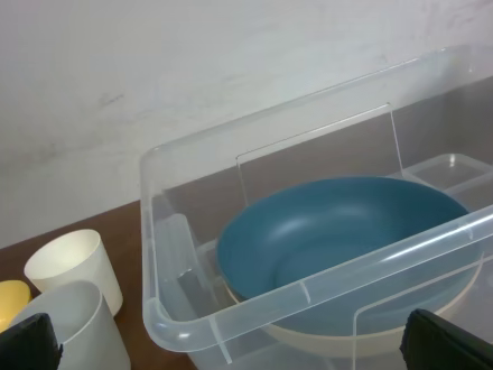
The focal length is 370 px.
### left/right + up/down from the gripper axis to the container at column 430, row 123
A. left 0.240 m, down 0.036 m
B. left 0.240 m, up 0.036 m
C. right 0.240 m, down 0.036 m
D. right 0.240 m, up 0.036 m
C

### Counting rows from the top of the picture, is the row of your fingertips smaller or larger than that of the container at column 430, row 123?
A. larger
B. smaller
A

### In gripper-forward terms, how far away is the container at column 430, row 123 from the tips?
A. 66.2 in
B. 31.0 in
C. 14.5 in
C

